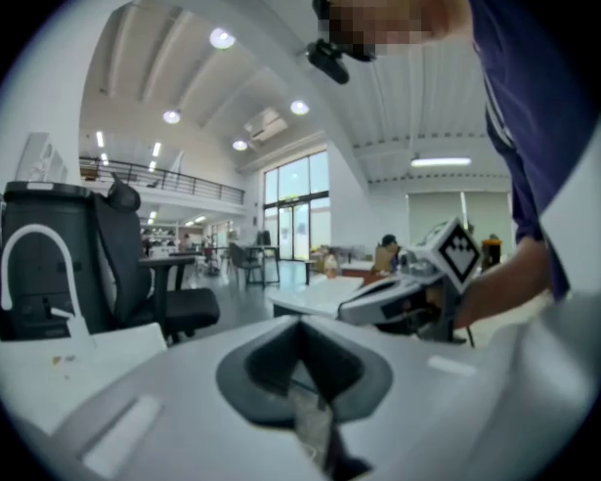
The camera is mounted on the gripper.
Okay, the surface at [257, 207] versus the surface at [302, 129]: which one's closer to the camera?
The surface at [302, 129] is in front.
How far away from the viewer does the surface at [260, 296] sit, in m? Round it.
2.0 meters or so.
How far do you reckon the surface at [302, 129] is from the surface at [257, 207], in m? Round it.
About 3.7 meters apart.
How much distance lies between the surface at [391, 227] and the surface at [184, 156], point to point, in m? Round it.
I get 7.6 meters.
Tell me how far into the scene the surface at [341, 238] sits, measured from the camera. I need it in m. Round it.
4.4 meters.
